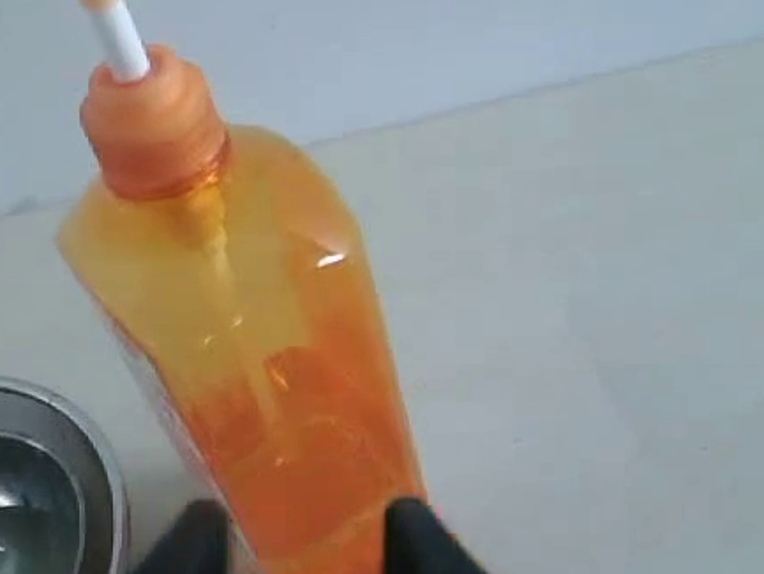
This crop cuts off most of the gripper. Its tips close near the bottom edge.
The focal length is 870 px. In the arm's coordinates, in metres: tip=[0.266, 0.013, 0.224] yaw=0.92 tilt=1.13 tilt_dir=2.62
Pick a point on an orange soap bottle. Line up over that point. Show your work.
Orange soap bottle: pixel (253, 345)
Where the gripper would land: below the image
Offset right in the image: about -0.032 m
Offset up in the image: about 0.103 m
Image right, in the arm's axes = (cos(yaw), sin(yaw)) = (cos(0.92), sin(0.92)) = (0.606, 0.796)
Image up, in the arm's axes = (-sin(yaw), cos(yaw)) = (-0.796, 0.606)
Move = offset right * image right + offset up * image up = -0.032 * (0.606, 0.796) + 0.103 * (-0.796, 0.606) = (-0.101, 0.037) m
Goal = tip + move = (0.266, 0.013) + (-0.101, 0.037) = (0.165, 0.050) m
Distance to move = sqrt((-0.101)^2 + 0.037^2) = 0.108 m
Already lined up (within 0.02 m)? 0.108 >= 0.02, so no
